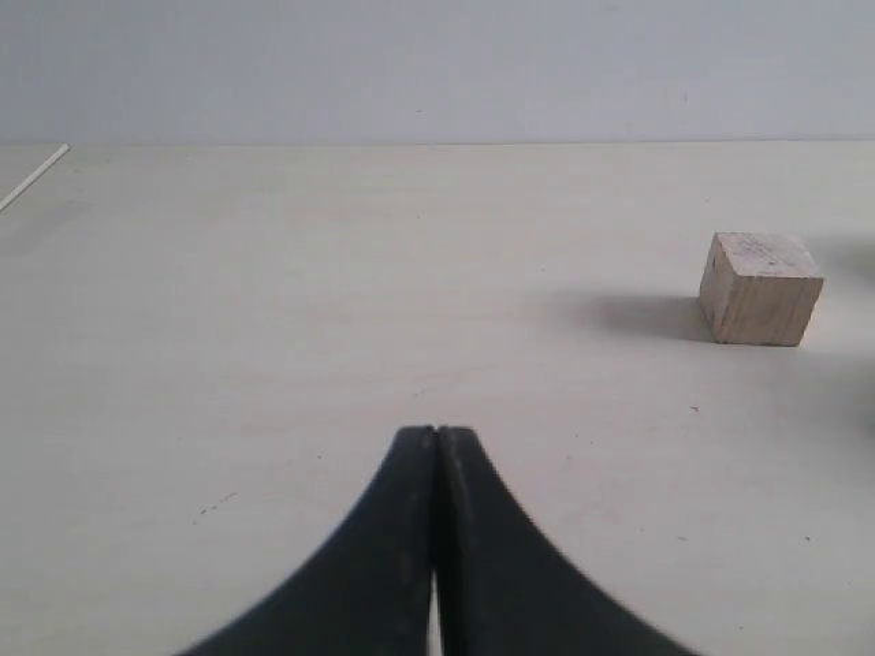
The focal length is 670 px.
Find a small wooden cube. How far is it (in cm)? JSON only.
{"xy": [760, 287], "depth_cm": 38.6}
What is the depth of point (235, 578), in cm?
29.0
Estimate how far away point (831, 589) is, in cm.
28.3
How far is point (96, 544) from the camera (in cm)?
30.5
